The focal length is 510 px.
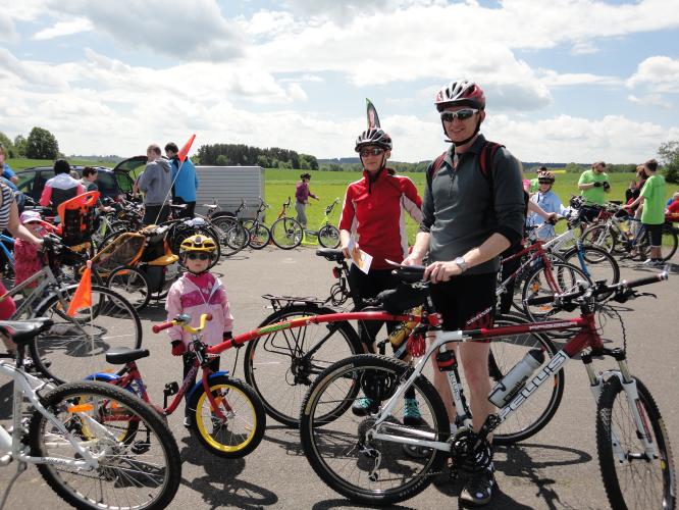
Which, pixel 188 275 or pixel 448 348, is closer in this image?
pixel 448 348

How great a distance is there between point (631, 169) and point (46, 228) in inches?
2827

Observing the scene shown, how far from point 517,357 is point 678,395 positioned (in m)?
2.20

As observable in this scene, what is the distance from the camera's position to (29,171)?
36.8 feet

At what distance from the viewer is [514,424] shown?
11.8 ft

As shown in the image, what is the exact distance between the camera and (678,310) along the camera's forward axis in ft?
23.7

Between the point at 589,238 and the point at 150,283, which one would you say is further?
the point at 589,238

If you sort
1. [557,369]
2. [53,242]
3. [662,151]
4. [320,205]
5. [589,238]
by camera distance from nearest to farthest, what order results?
1. [557,369]
2. [53,242]
3. [589,238]
4. [320,205]
5. [662,151]

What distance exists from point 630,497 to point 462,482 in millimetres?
923

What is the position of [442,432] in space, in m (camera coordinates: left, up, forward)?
(-0.57, -0.97, 2.78)

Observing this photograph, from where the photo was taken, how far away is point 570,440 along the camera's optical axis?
3.61 m

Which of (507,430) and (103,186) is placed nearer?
(507,430)

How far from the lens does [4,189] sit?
4.08 meters

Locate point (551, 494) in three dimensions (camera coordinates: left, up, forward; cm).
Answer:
(-124, -141, 299)

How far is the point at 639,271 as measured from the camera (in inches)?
389

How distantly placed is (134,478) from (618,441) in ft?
8.17

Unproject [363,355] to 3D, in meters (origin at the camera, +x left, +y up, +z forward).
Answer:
(-0.13, -0.56, 2.84)

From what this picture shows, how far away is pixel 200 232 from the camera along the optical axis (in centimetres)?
980

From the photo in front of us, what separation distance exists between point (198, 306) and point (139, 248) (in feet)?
11.9

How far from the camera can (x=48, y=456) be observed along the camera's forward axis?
2662mm

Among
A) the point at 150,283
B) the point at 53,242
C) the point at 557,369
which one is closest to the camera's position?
the point at 557,369

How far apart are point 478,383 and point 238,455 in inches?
63.2

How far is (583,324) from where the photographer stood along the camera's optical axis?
2686 millimetres
